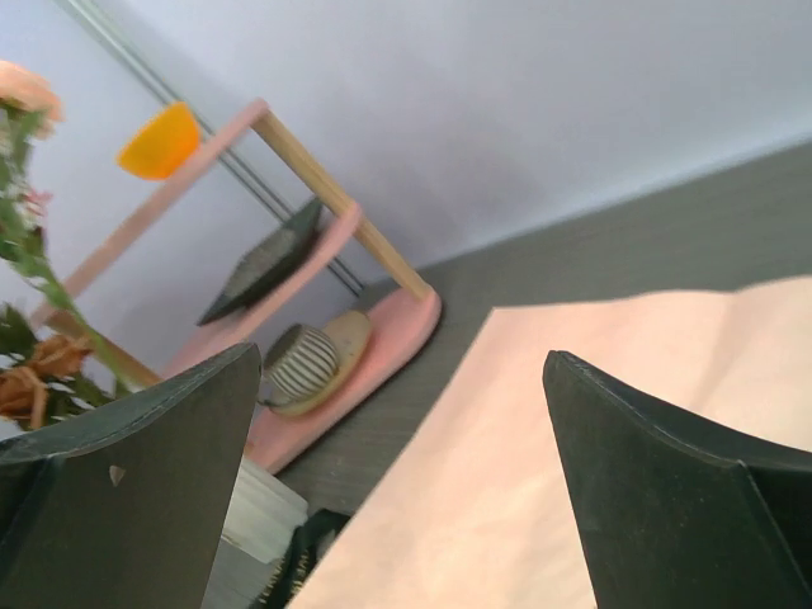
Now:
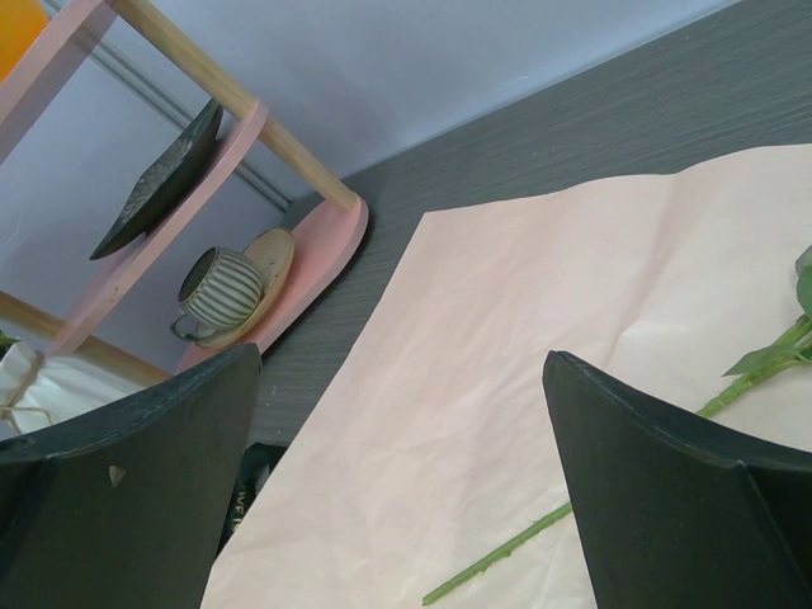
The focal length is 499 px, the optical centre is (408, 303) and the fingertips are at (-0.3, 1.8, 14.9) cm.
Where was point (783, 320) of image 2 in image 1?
out of view
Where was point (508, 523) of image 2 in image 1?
[568, 607]
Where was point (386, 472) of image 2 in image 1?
[449, 548]
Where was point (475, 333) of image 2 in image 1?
[540, 422]
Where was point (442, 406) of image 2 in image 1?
[507, 489]
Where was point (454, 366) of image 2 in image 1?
[520, 452]
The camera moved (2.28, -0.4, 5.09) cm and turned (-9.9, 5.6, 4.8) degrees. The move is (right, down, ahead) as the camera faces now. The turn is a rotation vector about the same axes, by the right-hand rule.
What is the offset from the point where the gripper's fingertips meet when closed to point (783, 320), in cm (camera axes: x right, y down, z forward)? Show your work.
Match in image 1: out of view, so can't triangulate
Depth by eye ≈ 25.6 cm
Right of the camera ≈ 19.6 cm
Down from the camera ≈ 0.9 cm
From the fingertips = (right, down, depth) - fingertips = (19.6, 0.9, 25.6) - (-0.3, 1.8, 14.9) = (19.9, -0.9, 10.7) cm
Between the fingers? no
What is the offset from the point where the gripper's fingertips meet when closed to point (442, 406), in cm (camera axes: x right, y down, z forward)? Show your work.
Match in image 1: (507, 489)
Lens distortion: small
Without the rotation = (507, 489) rotated by (9.9, -5.6, -4.8) degrees = (464, 388)
Shift in x = 464 - 442 = 22 px
Pixels from centre = 464 - 408 = 56 px
Depth = (focal length · move right - pixels from centre · move ahead) / shift = (499 · 2.28 - 56 · 5.09) / 22 = (1137.72 - 285.04) / 22 = 852.68 / 22 = 38.8 cm
Right of the camera = (x - centre x) · depth / focal length = (442 - 408) · 38.8 / 499 = 2.6 cm
Down from the camera = (y - centre y) · depth / focal length = (406 - 303) · 38.8 / 499 = 8.0 cm
From the fingertips = (right, down, depth) - fingertips = (2.6, 8.0, 38.8) - (-0.3, 1.8, 14.9) = (2.9, 6.2, 23.9) cm
Between the fingers? no
